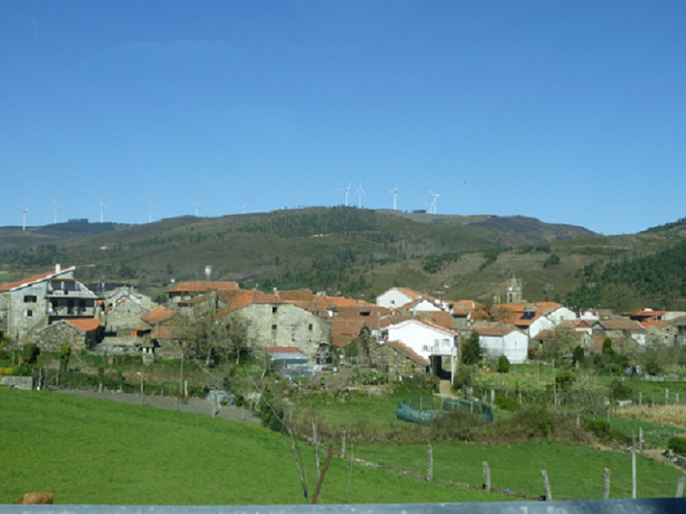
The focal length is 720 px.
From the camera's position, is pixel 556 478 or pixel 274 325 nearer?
pixel 556 478

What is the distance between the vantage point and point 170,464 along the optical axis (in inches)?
622

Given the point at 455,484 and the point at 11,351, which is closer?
the point at 455,484

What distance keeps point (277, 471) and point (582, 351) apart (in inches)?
1393

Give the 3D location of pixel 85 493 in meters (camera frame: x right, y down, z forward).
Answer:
(-4.39, 4.03, 12.35)

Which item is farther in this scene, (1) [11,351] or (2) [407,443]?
(1) [11,351]

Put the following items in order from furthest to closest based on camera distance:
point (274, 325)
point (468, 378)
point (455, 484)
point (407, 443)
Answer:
point (274, 325) > point (468, 378) > point (407, 443) > point (455, 484)

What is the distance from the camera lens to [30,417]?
1863cm

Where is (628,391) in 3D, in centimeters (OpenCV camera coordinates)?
(1430, 675, 3594)

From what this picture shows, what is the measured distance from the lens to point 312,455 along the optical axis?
19.5m

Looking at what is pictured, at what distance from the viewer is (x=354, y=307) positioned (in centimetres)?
6096

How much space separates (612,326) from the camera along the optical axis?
59807 millimetres

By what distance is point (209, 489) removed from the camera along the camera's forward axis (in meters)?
13.9

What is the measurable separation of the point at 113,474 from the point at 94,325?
31.9 meters

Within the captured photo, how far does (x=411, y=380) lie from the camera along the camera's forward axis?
37.3 m

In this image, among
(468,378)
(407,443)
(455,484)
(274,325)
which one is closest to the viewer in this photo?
(455,484)

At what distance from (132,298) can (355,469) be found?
138ft

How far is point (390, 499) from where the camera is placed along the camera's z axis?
15180mm

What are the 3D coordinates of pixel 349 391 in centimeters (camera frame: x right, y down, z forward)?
(32, 633, 3398)

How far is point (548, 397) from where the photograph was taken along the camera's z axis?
1322 inches

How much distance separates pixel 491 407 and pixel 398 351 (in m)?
9.46

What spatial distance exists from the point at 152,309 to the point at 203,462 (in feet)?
142

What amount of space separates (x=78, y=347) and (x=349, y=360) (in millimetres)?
15722
